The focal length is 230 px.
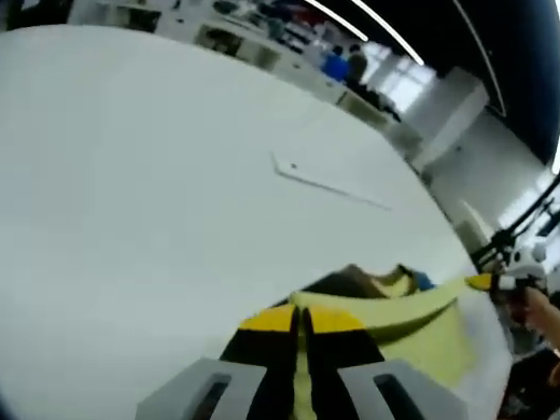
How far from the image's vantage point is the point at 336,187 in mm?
365

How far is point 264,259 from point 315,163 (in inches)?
9.30

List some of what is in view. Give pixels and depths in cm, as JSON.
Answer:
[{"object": "white table", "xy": [117, 205], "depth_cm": 15.9}, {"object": "grey pillar", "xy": [446, 119], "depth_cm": 299.5}, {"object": "pale yellow garment", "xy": [419, 329], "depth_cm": 21.1}]

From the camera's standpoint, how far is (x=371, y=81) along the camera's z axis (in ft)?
15.34

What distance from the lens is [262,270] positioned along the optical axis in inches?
7.62

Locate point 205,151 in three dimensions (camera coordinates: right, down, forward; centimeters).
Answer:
(-9.2, -7.1, 26.3)

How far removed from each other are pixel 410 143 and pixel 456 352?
2537mm

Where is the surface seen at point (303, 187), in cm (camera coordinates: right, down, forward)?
(3.2, -3.1, 31.7)

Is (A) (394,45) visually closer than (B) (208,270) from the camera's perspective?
No

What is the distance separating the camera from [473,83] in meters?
2.50

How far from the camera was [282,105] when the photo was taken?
530 mm

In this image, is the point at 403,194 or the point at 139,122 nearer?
the point at 139,122

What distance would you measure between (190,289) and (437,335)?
0.30 metres

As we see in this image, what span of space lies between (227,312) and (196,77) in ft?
1.51

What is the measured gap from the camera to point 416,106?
141.08 inches

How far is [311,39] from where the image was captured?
4.39 meters

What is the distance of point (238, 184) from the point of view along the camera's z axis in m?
0.25

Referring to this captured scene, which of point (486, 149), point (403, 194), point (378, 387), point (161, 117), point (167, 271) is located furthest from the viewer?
point (486, 149)
